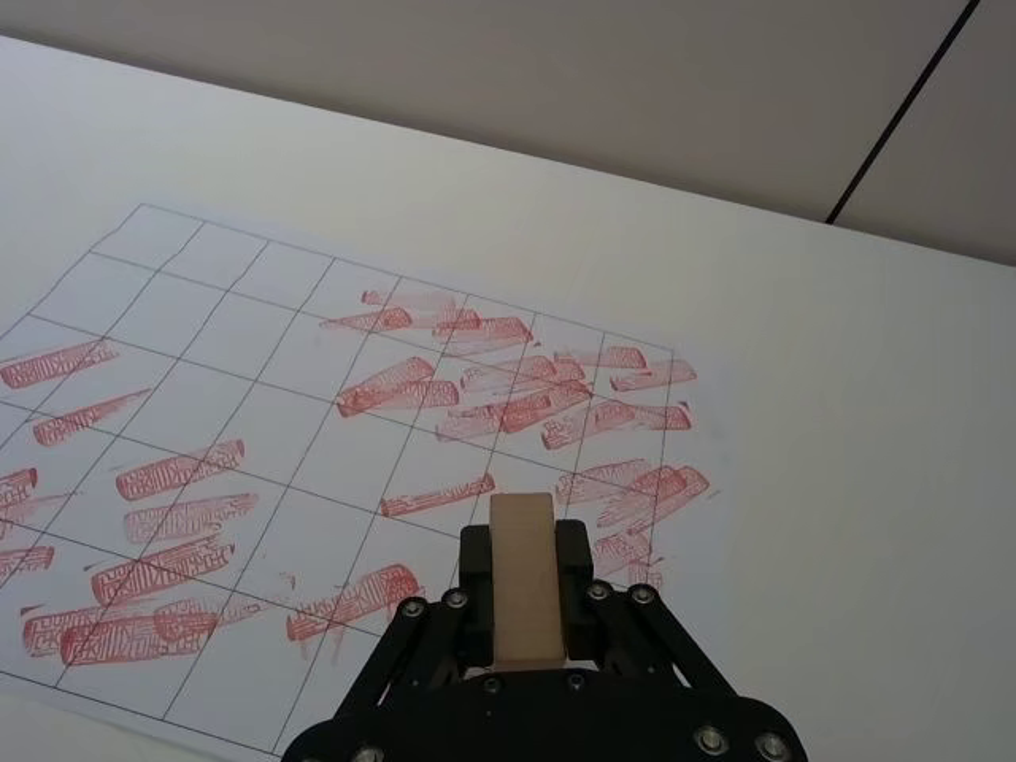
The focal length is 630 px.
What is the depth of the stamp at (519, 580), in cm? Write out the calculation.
True size ~ 1.6 cm
Endpoints: (493, 582), (558, 579)
Apparent size = sqrt((558 - 493)**2 + (582 - 579)**2) = 65 px
Distance from the camera = focal length * true size / apparent size = 630 * 1.6 / 65 = 15.5 cm
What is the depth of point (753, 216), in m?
0.37
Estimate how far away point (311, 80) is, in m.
0.37
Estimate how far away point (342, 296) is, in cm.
28.8
